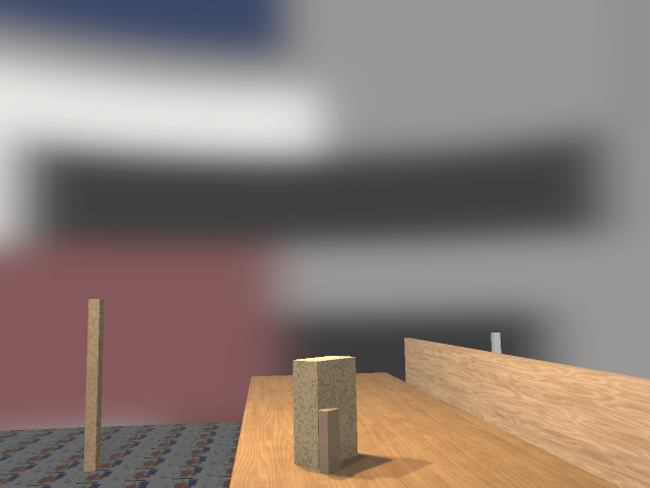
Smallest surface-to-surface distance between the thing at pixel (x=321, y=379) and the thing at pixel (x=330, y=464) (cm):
1.7 centimetres
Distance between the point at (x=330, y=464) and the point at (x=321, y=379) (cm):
14.1 centimetres
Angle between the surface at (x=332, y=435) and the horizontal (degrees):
90 deg
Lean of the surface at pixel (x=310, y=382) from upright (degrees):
0 deg
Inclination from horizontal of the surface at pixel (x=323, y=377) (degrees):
90 deg
